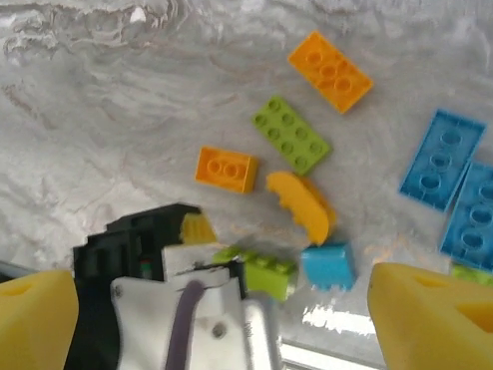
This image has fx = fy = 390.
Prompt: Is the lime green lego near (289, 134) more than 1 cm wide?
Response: Yes.

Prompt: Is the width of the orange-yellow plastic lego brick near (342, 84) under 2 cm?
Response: No.

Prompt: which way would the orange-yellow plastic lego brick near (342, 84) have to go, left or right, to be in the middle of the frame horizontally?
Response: left

